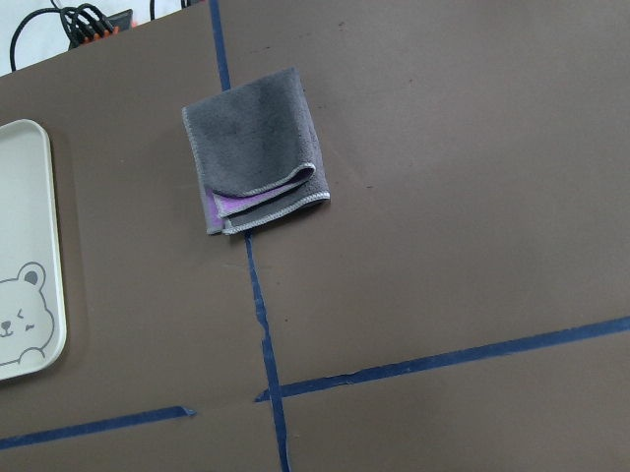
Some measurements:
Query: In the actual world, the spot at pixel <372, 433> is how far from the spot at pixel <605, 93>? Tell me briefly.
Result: Best guess: 335 mm.
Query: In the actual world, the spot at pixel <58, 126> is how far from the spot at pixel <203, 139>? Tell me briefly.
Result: Best guess: 185 mm.
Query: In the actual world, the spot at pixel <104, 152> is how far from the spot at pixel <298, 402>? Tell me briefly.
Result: Best guess: 318 mm.
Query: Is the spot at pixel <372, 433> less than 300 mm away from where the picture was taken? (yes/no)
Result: no
